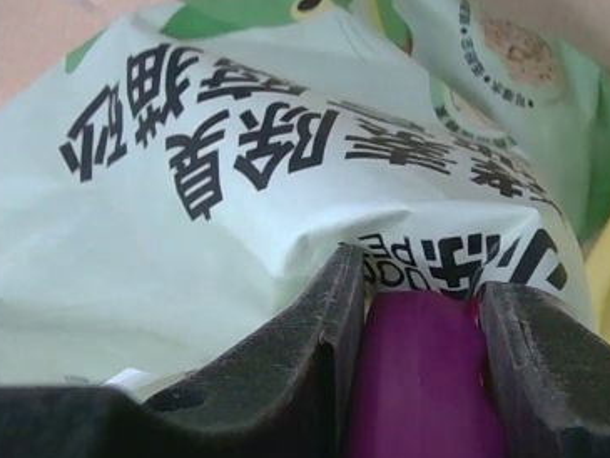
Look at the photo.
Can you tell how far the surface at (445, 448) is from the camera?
about 9.6 cm
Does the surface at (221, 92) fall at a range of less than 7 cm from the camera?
no
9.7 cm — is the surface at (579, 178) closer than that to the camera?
no
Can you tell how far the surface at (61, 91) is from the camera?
about 22.7 cm
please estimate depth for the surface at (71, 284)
about 20.4 cm
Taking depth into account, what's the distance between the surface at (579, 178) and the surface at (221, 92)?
about 13.1 cm
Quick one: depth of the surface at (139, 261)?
about 19.3 cm
